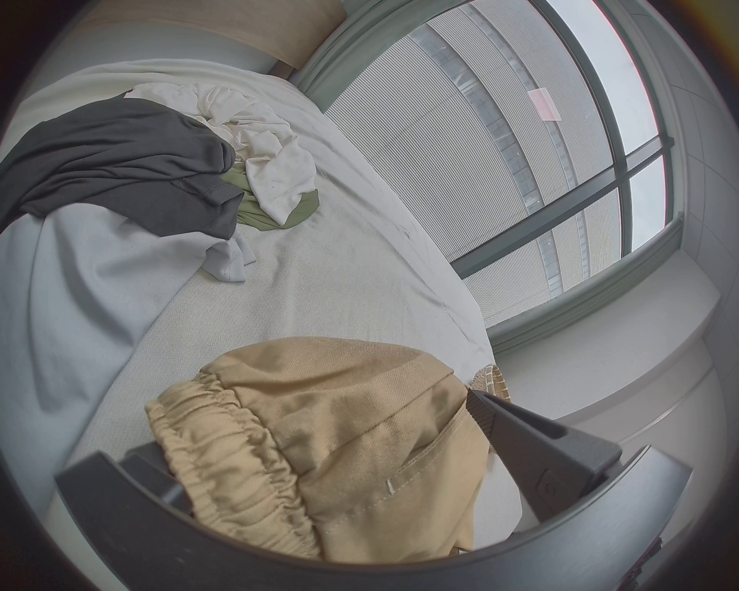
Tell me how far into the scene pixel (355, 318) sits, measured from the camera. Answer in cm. 28.4
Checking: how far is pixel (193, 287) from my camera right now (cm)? 13.9
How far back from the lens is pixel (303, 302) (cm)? 22.8
